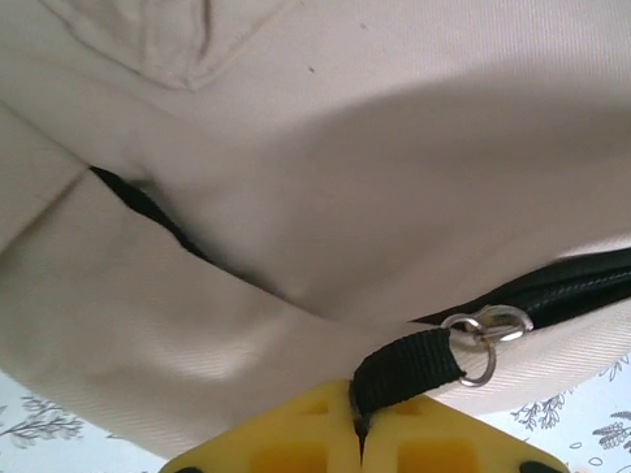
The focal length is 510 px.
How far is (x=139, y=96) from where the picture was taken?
0.14 metres

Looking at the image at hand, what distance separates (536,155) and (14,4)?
0.15 metres

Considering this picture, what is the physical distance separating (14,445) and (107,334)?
6.0 cm

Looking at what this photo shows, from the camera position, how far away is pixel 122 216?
5.40 inches

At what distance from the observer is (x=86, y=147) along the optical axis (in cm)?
13.8

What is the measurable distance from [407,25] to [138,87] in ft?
0.26

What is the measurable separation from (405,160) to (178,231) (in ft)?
0.23

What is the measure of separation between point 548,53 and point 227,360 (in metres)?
0.14

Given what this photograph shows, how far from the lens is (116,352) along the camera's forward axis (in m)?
0.13

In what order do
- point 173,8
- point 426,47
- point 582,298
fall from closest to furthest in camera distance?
point 582,298, point 173,8, point 426,47

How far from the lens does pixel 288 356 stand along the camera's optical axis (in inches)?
5.32

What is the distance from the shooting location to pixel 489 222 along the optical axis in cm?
15.2

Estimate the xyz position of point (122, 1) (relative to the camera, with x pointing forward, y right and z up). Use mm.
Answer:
(129, -49, 59)

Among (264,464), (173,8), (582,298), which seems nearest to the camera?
(264,464)

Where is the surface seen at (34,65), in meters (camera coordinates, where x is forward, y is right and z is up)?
(0.131, -0.071, 0.043)

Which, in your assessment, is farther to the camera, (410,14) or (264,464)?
(410,14)

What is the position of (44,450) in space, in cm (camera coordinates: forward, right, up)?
(16.0, -8.2, -6.5)

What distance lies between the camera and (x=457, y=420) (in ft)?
0.24

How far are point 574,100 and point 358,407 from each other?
0.433 feet

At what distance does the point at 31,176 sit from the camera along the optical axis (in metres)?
0.13

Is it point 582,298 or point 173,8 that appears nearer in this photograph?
point 582,298

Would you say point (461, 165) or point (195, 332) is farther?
point (461, 165)

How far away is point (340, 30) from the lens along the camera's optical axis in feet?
0.48
